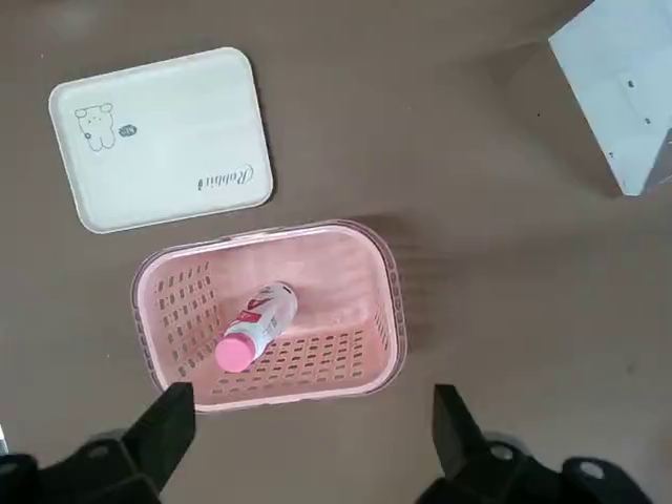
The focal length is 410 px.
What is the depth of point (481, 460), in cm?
9.3
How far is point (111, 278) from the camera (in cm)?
63.9
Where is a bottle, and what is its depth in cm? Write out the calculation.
Pixel: (269, 312)
Endpoints: (239, 312), (269, 341)
Span in pixels = √((269 - 239)² + (341 - 312)²) = 42 px
Physical span ≈ 5.1 cm
Depth = focal length × physical span / span in pixels = 410 × 5.1 / 42 = 49.8 cm
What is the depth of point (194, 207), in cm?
60.7
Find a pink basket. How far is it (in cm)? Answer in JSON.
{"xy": [341, 347], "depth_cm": 56.3}
